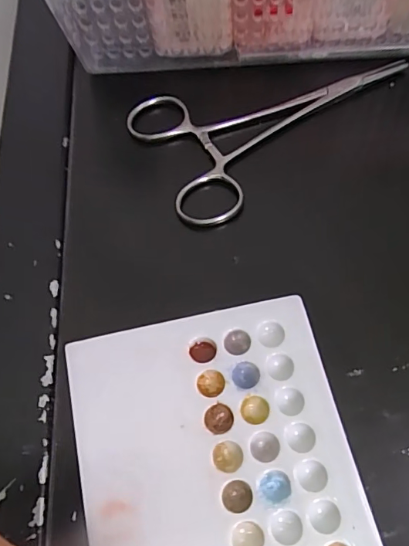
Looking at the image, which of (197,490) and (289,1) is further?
(289,1)

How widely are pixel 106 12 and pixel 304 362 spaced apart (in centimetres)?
18.1

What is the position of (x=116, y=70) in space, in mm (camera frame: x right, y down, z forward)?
(-43, -101, 261)

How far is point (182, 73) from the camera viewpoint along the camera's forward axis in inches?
10.24

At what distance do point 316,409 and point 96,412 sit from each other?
80 mm

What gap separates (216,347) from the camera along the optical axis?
0.170 meters

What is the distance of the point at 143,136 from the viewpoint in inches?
9.38

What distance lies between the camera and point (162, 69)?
0.260m

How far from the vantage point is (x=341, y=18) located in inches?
9.26

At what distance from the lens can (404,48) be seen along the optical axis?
24.5 centimetres

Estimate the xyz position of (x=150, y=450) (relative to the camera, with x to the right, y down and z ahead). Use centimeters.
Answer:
(-1.8, 6.4, 15.3)

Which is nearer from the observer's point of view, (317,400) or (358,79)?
(317,400)

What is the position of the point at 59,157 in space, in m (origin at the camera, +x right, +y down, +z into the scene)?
(-0.068, -0.052, 0.238)

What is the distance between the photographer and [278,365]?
16.5 centimetres

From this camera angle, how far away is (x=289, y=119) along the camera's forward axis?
237 millimetres

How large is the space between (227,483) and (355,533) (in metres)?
0.046

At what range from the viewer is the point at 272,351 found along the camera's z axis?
167mm

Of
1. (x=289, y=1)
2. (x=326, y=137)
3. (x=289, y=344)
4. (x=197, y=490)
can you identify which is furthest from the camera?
(x=326, y=137)

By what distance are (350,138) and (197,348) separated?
160 mm

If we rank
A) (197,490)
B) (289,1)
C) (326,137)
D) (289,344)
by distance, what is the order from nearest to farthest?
1. (197,490)
2. (289,344)
3. (289,1)
4. (326,137)

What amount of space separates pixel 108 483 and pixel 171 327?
60mm

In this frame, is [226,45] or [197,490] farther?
[226,45]

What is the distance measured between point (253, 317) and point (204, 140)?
0.330 feet
